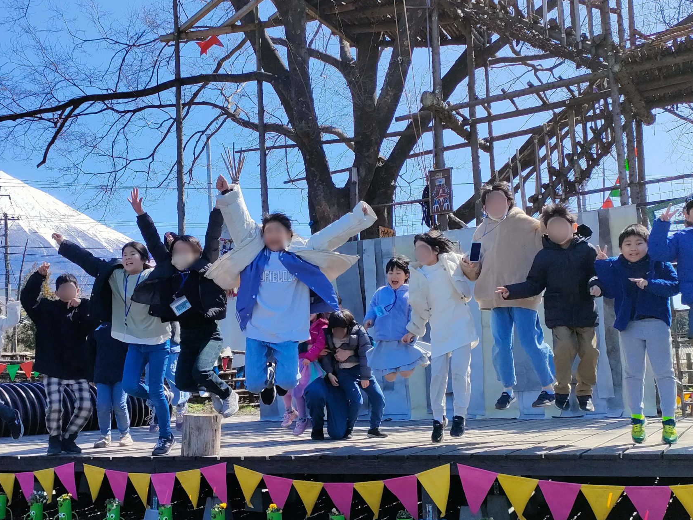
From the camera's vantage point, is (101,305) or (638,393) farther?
(101,305)

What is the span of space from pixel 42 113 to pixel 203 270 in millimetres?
9773

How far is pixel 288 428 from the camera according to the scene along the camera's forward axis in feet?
30.0

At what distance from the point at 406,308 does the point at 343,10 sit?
10.8m

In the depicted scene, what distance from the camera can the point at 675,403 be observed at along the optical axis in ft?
17.5

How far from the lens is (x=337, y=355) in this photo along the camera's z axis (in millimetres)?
7039

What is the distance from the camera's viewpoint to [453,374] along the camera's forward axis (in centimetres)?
604

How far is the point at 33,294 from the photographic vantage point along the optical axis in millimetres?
6433

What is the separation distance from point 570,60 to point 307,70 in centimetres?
505

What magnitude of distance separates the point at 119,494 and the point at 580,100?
12.3m

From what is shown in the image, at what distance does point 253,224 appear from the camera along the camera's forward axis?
5.90 m

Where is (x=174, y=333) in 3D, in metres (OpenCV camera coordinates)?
(-1.59, 0.68, 6.70)

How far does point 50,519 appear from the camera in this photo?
22.8ft

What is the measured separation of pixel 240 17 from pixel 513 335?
10.1 metres

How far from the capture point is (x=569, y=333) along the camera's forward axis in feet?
20.9

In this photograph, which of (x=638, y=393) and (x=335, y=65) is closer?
(x=638, y=393)

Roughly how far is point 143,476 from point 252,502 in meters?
0.96

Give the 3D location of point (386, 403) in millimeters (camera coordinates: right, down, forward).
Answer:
(527, 1918, 9894)

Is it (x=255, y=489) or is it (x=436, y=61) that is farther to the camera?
(x=436, y=61)

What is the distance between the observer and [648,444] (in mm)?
5238

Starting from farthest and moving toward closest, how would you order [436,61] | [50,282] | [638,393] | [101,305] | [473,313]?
[50,282] → [436,61] → [473,313] → [101,305] → [638,393]

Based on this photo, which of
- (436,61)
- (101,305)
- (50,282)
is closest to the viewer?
(101,305)

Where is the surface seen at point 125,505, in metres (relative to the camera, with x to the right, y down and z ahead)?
(-2.36, 2.63, 7.63)
